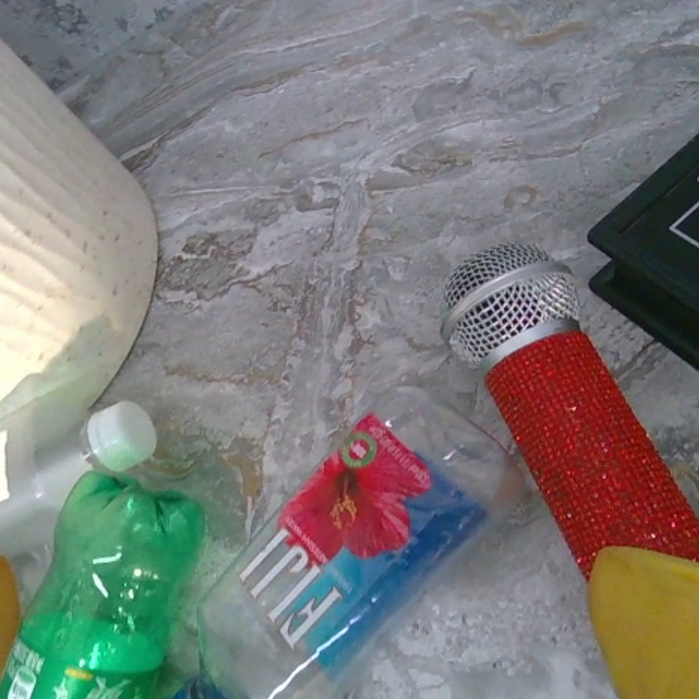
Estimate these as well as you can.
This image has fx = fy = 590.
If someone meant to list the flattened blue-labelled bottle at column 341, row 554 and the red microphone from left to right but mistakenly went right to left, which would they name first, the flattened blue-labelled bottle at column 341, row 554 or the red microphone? The red microphone
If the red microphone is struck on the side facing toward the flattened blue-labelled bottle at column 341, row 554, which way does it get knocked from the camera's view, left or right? Right
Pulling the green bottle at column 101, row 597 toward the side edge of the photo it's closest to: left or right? Left
